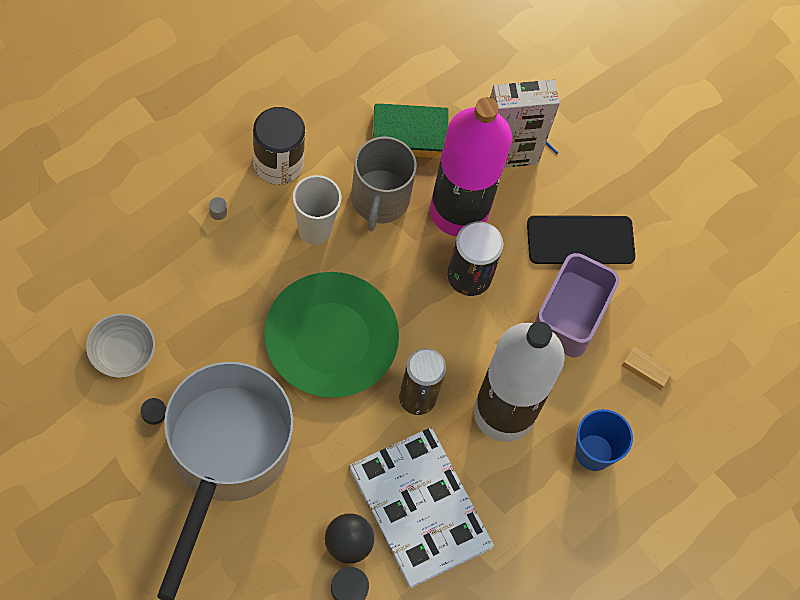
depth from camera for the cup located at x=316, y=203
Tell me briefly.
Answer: The cup located at x=316, y=203 has a depth from the camera of 2.31 m.
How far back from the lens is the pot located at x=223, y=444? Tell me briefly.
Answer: The range from the camera to the pot located at x=223, y=444 is 2.20 m.
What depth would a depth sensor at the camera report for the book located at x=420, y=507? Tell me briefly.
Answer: The range from the camera to the book located at x=420, y=507 is 2.18 m.
